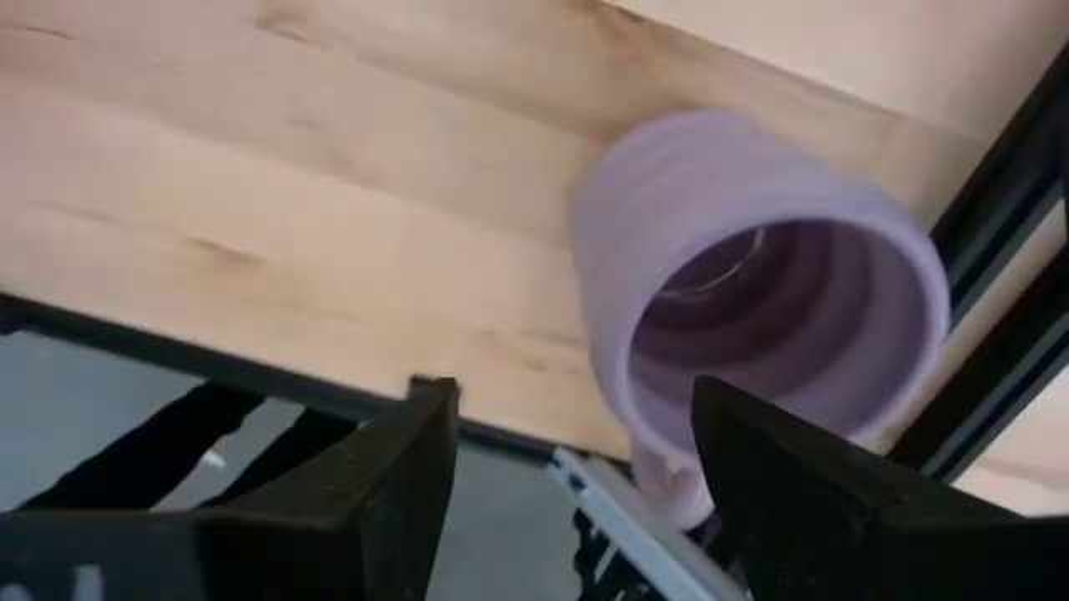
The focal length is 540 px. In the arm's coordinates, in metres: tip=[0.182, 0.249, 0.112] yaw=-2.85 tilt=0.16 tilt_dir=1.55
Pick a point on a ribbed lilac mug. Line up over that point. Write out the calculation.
Ribbed lilac mug: pixel (725, 201)
Where the gripper would land: (572, 221)
Gap right in the picture ≈ 0.032 m
Gap up in the picture ≈ 0.030 m
Picture right, in the arm's axes = (cos(yaw), sin(yaw)) = (cos(-2.85), sin(-2.85)) = (-0.958, -0.287)
Picture up, in the arm's axes = (-sin(yaw), cos(yaw)) = (0.287, -0.958)
Move = gap right × picture right + gap up × picture up = 0.032 × (-0.958, -0.287) + 0.030 × (0.287, -0.958) = (-0.022, -0.038) m
New position = tip + move = (0.182, 0.249) + (-0.022, -0.038) = (0.160, 0.211) m
Distance to move = √((-0.022)² + (-0.038)²) = 0.044 m
Lined up before the move (within 0.02 m)? 0.044 ≥ 0.02, so no
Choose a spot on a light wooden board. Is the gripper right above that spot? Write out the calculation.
Light wooden board: pixel (294, 164)
Where the gripper would land: (572, 221)
Gap right in the picture ≈ -0.110 m
Gap up in the picture ≈ 0.014 m
Picture right, in the arm's axes = (cos(yaw), sin(yaw)) = (cos(-2.85), sin(-2.85)) = (-0.958, -0.287)
Picture up, in the arm's axes = (-sin(yaw), cos(yaw)) = (0.287, -0.958)
Move = gap right × picture right + gap up × picture up = -0.110 × (-0.958, -0.287) + 0.014 × (0.287, -0.958) = (0.109, 0.018) m
New position = tip + move = (0.182, 0.249) + (0.109, 0.018) = (0.291, 0.267) m
Distance to move = √(0.109² + 0.018²) = 0.110 m
Lined up (within 0.02 m)? 0.110 ≥ 0.02, so no
